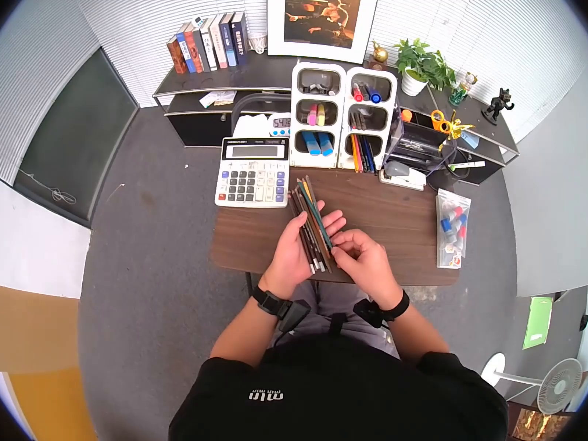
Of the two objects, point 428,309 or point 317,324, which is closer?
point 317,324

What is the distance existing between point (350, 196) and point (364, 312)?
0.249 metres

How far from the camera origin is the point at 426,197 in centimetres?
49.5

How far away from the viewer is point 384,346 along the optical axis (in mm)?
525

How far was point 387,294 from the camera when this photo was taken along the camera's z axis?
0.353 metres

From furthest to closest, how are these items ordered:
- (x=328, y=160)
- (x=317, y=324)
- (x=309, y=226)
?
1. (x=317, y=324)
2. (x=328, y=160)
3. (x=309, y=226)

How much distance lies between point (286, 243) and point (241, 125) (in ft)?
1.093

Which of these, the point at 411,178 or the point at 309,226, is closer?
the point at 309,226

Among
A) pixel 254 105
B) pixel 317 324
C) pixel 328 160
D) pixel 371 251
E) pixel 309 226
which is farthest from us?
pixel 254 105

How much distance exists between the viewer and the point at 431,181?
0.513 m

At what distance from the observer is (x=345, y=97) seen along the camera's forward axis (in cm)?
39.6

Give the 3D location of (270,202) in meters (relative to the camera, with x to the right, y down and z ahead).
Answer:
(-0.048, -0.037, 0.471)

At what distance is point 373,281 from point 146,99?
207.4 centimetres

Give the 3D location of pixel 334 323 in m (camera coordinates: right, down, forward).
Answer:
(0.103, 0.264, 0.533)

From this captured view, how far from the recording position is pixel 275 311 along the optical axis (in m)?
0.389

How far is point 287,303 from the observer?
40.2cm

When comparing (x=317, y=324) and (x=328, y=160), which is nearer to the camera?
(x=328, y=160)

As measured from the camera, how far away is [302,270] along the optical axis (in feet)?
1.360

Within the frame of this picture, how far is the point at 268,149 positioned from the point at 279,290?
12.05 inches

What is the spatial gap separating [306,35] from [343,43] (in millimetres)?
188

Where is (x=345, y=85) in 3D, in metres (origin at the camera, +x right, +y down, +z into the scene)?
(0.102, -0.264, 0.381)

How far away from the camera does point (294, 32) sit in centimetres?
82.4

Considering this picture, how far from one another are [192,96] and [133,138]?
84.2 centimetres
